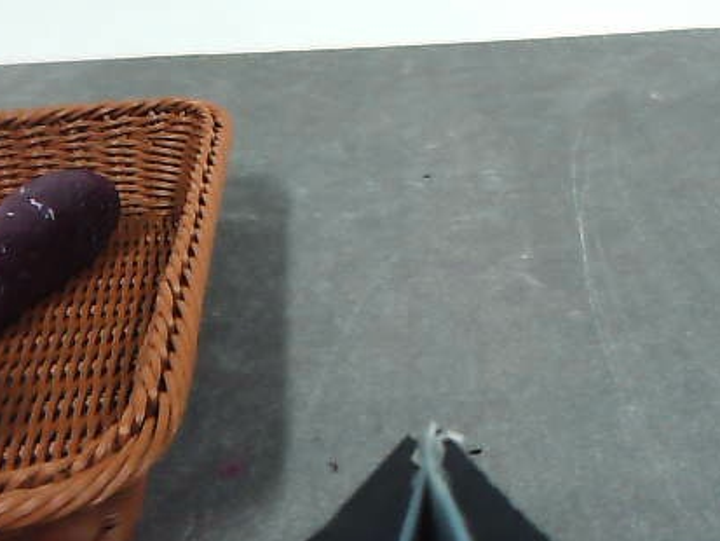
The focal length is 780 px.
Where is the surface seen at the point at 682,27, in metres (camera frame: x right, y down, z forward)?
(0.296, -0.224, 0.710)

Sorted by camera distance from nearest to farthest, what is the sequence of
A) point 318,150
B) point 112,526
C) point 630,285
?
point 112,526 < point 630,285 < point 318,150

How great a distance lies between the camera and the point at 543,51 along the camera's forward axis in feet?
2.26

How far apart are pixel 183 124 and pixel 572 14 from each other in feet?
1.39

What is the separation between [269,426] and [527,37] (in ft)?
1.73

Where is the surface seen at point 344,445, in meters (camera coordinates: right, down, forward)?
(-0.006, 0.066, 0.295)

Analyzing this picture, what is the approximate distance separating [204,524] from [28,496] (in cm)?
8.3

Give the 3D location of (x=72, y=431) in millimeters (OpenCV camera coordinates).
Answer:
(-105, 59, 298)

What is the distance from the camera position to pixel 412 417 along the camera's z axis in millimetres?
306

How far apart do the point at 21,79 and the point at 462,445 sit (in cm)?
54.6

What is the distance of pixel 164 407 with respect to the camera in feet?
0.73

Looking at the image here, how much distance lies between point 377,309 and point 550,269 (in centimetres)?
9.2

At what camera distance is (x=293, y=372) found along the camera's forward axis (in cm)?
33.4

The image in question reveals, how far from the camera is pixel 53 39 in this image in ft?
2.33

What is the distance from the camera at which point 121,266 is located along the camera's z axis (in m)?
0.40

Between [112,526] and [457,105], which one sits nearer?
[112,526]

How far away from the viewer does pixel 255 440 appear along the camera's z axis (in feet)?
0.99

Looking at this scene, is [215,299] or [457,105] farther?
[457,105]

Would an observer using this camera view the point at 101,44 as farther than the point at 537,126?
Yes

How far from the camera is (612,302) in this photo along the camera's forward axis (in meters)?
0.36

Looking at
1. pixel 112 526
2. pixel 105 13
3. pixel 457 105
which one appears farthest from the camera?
pixel 105 13

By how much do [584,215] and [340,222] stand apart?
137mm

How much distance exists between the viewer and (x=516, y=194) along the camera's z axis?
460 millimetres
